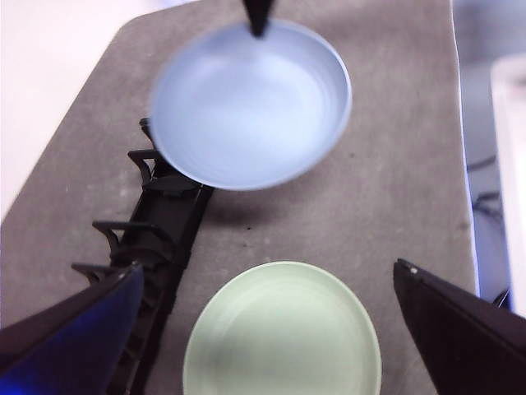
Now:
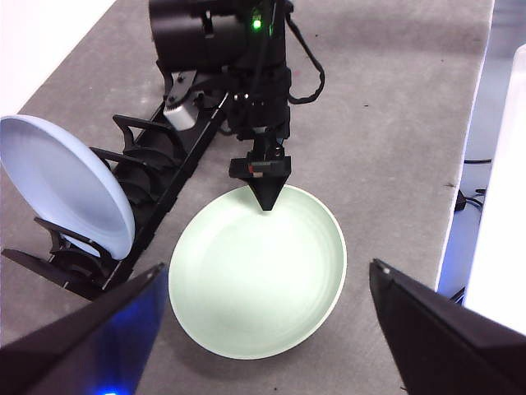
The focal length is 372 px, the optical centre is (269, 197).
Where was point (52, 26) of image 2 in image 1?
[18, 134]
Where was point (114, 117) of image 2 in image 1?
[94, 223]
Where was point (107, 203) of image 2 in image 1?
hidden
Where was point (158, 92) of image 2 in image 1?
[136, 181]
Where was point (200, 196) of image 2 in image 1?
[200, 288]
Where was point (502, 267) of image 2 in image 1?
out of view
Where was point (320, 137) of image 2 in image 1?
[313, 199]
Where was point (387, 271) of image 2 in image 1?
on the gripper
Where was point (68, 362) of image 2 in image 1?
on the gripper
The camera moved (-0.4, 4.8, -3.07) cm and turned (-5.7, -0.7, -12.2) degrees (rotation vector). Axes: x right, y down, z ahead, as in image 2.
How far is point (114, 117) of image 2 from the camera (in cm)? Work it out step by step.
Same point in image 1: (94, 223)
Lens distortion: small
With the camera's turn undone = (94, 223) rotated by (5.7, 0.7, 12.2) degrees = (101, 149)
Shift in y = 149 − 117 = 32 px
Pixels from centre = 149 − 197 = -48 px
Depth = (focal length × move down − pixels from centre × move ahead) ÷ shift = (372 × 4.8 − (-48) × (-3.07)) ÷ 32 = (1785.6 − 147.36) ÷ 32 = 1638.24 ÷ 32 = 51.2 cm
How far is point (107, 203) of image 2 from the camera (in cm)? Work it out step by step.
Same point in image 1: hidden, so can't triangulate
Depth ≈ 42.7 cm
